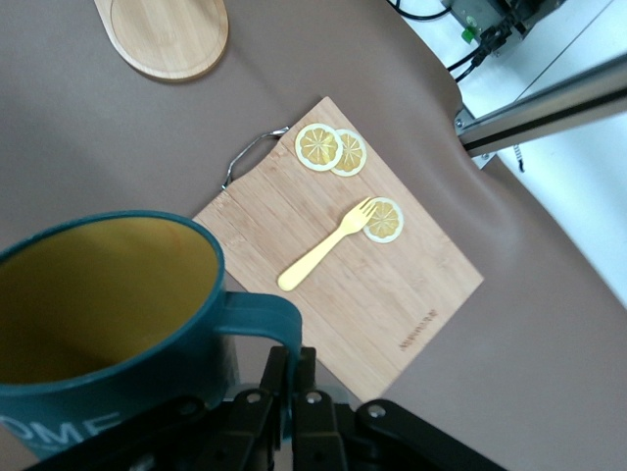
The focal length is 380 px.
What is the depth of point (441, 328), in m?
0.52
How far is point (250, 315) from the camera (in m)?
0.13
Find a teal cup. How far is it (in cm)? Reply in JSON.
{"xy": [120, 318], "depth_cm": 16.9}
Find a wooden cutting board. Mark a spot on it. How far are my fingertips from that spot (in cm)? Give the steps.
Where the fingertips would meet: pixel (292, 383), depth ≈ 16.4 cm
Wooden cutting board: pixel (375, 301), depth ≈ 49.6 cm
Ahead = object depth − fingertip depth = 49.6 − 16.4 = 33.2 cm
Right of the fingertips ≈ 8.7 cm
Down from the fingertips ≈ 1.9 cm
Total distance = √(ahead² + right² + down²) = √(33.2² + 8.7² + 1.9²) = 34.4 cm
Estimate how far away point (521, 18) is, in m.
0.47
